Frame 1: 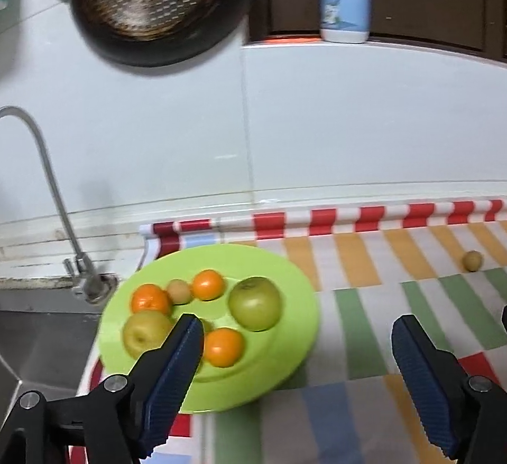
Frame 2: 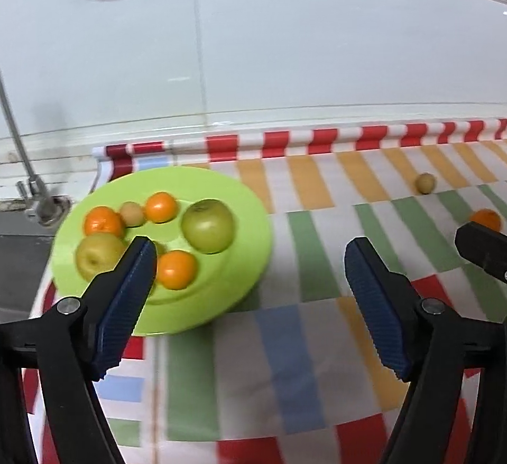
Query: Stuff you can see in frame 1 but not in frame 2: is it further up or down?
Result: Up
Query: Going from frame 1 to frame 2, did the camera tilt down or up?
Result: Down
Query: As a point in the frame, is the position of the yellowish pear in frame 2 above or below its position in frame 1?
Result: Above
